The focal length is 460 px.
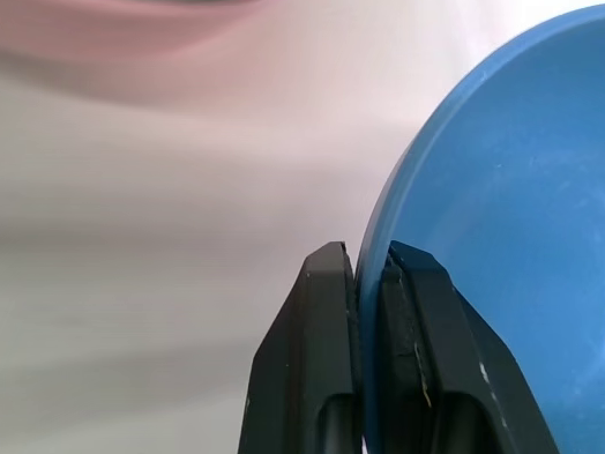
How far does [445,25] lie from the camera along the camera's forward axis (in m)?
0.226

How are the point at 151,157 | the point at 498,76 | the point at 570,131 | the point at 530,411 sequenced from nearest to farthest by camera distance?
1. the point at 530,411
2. the point at 498,76
3. the point at 570,131
4. the point at 151,157

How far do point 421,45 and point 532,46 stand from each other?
0.472 feet

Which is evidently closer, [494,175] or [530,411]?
[530,411]

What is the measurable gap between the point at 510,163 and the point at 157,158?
0.107 meters

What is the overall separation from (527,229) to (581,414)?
58 mm

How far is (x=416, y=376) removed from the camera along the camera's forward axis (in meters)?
0.064

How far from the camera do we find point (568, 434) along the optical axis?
0.419 feet

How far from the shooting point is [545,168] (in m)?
0.119

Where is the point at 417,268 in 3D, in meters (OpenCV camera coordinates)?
(0.019, 0.007, 0.075)

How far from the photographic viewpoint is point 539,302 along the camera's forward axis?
0.422 ft

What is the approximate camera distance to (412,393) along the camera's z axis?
6.3 cm

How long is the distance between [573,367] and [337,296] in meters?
0.101

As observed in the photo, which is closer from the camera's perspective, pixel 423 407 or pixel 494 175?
pixel 423 407

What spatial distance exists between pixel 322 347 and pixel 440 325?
0.017 metres

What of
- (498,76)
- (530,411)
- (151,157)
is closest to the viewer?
(530,411)

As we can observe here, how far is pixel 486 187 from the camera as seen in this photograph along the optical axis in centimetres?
11.8

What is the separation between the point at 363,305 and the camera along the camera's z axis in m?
0.077

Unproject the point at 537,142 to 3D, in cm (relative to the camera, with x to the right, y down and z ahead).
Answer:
(6.1, -2.2, 11.5)

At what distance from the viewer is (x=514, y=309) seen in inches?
4.99

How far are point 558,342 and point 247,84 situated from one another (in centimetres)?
13.1

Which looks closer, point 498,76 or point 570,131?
point 498,76

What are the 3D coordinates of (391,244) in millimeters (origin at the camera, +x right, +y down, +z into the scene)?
(16, 3, 82)
